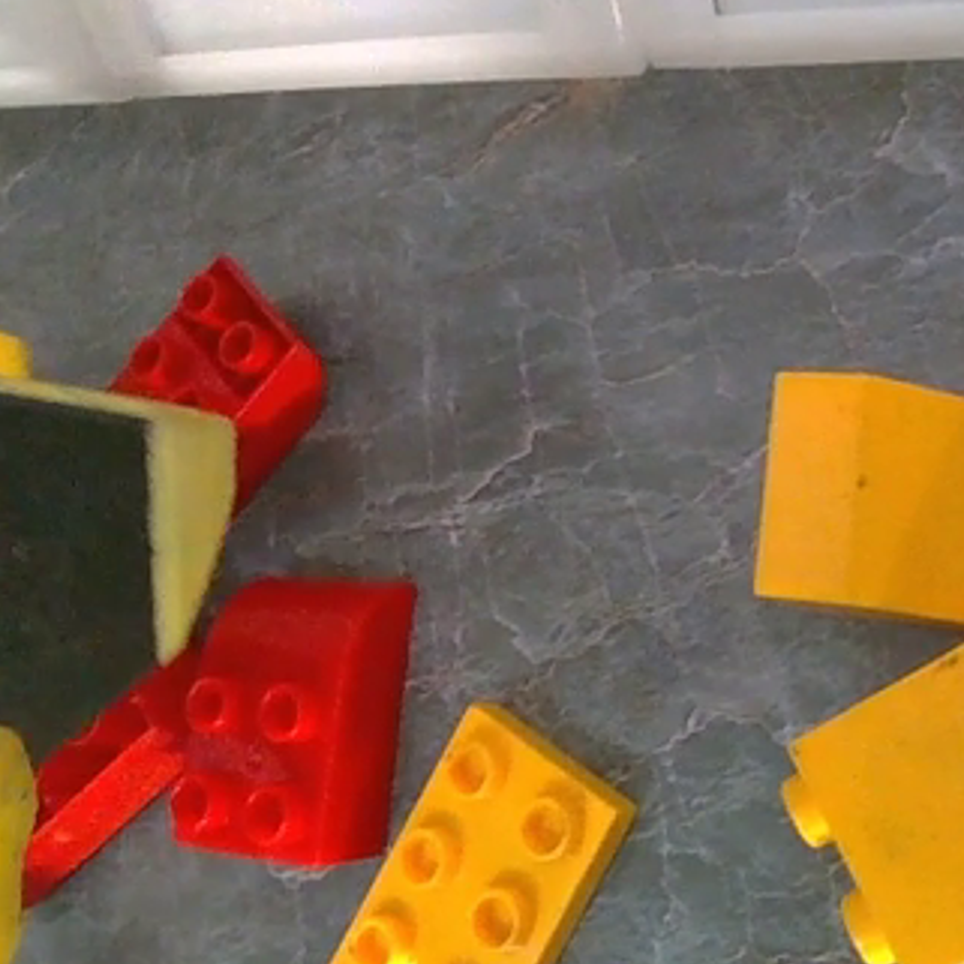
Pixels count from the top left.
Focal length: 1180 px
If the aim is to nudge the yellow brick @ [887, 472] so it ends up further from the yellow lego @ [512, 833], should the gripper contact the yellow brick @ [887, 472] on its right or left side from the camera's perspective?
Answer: Left
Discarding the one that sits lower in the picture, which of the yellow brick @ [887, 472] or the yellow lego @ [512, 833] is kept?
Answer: The yellow brick
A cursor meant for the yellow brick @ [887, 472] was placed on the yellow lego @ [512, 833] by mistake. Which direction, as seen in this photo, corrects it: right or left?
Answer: Right
